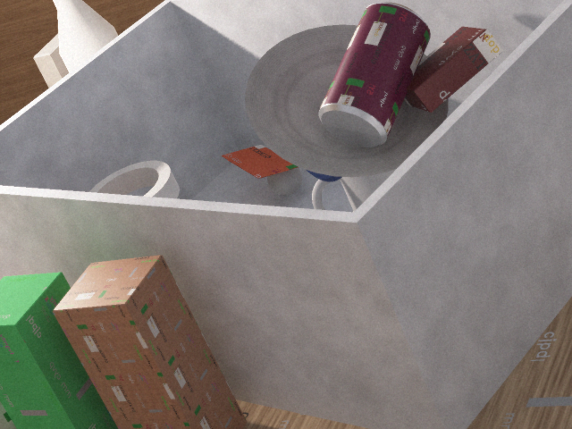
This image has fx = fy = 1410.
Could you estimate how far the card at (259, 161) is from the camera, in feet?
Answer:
About 5.2 ft.
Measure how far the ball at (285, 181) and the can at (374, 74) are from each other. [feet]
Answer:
I get 1.2 ft.
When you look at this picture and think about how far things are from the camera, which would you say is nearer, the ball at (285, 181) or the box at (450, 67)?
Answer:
Should be the box.
